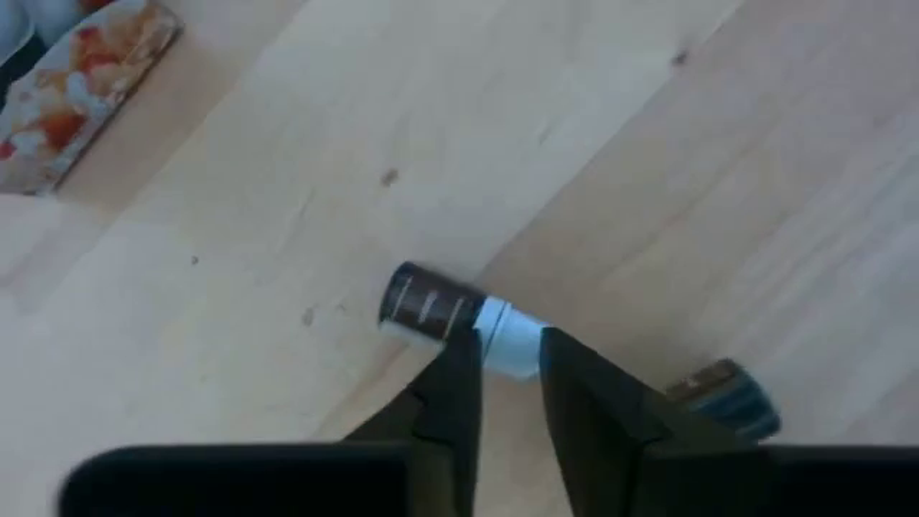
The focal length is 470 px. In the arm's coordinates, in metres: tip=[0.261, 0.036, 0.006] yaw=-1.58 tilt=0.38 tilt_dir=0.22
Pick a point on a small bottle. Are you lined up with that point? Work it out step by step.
Small bottle: pixel (432, 306)
Going straight down, the gripper lands at: (506, 343)
Offset right in the picture ≈ -0.019 m
Offset up in the picture ≈ 0.009 m
Picture right, in the arm's axes = (cos(yaw), sin(yaw)) = (cos(-1.58), sin(-1.58)) = (-0.009, -1.000)
Picture up, in the arm's axes = (-sin(yaw), cos(yaw)) = (1.000, -0.009)
Move = offset right × picture right + offset up × picture up = -0.019 × (-0.009, -1.000) + 0.009 × (1.000, -0.009) = (0.009, 0.019) m
Goal = tip + move = (0.261, 0.036) + (0.009, 0.019) = (0.270, 0.055) m
Distance to move = √(0.009² + 0.019²) = 0.021 m
Lined up (within 0.02 m)? 0.021 ≥ 0.02, so no
